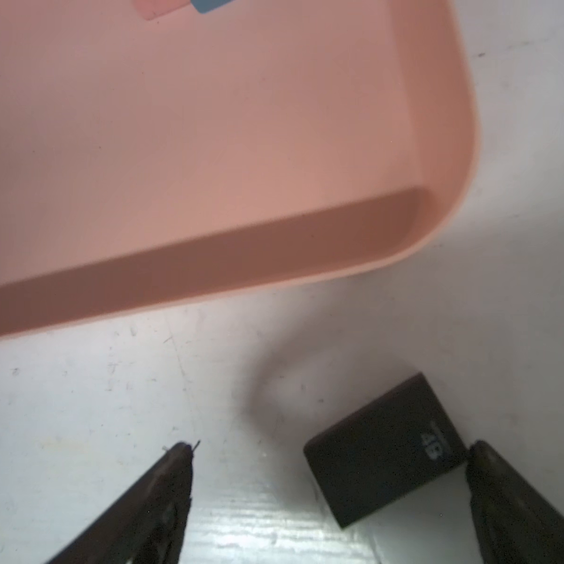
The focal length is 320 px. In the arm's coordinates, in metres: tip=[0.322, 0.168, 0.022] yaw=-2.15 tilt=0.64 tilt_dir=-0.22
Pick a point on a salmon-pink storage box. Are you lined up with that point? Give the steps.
Salmon-pink storage box: pixel (117, 161)
Where the gripper would land if lowered straight down: (336, 452)
Gap right in the image ≈ -0.094 m
Gap up in the image ≈ 0.101 m
Image right, in the arm's axes = (cos(yaw), sin(yaw)) = (cos(-2.15), sin(-2.15)) = (-0.547, -0.837)
Image up, in the arm's axes = (-sin(yaw), cos(yaw)) = (0.837, -0.547)
Move = gap right × image right + gap up × image up = -0.094 × (-0.547, -0.837) + 0.101 × (0.837, -0.547) = (0.136, 0.023) m
Goal = tip + move = (0.322, 0.168) + (0.136, 0.023) = (0.458, 0.191) m
Length of the move = √(0.136² + 0.023²) = 0.138 m
Lined up (within 0.02 m)? 0.138 ≥ 0.02, so no
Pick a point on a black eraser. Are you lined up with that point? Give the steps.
Black eraser: pixel (396, 443)
Where the gripper would land if lowered straight down: (336, 452)
Gap right in the image ≈ 0.019 m
Gap up in the image ≈ 0.004 m
Image right, in the arm's axes = (cos(yaw), sin(yaw)) = (cos(-2.15), sin(-2.15)) = (-0.547, -0.837)
Image up, in the arm's axes = (-sin(yaw), cos(yaw)) = (0.837, -0.547)
Move = gap right × image right + gap up × image up = 0.019 × (-0.547, -0.837) + 0.004 × (0.837, -0.547) = (-0.007, -0.018) m
Goal = tip + move = (0.322, 0.168) + (-0.007, -0.018) = (0.315, 0.150) m
Length of the move = √((-0.007)² + (-0.018)²) = 0.019 m
Lined up (within 0.02 m)? 0.019 < 0.02, so yes
